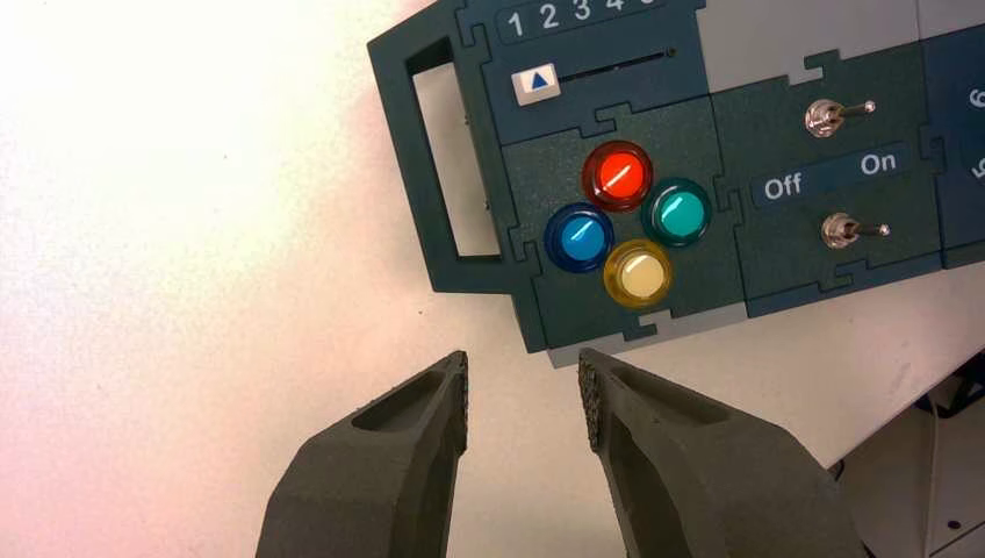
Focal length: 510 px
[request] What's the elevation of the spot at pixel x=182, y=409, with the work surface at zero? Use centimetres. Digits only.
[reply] 0.0
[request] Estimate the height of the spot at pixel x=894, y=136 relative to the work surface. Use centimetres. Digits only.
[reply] 8.5
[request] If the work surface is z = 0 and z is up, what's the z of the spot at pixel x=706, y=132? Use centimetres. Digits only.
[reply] 8.5
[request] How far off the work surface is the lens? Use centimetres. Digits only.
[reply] 32.1
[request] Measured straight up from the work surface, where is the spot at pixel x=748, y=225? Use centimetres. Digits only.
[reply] 8.5
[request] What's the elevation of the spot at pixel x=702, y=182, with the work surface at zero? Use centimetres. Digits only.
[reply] 8.5
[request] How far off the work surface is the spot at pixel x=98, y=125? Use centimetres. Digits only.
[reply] 0.0
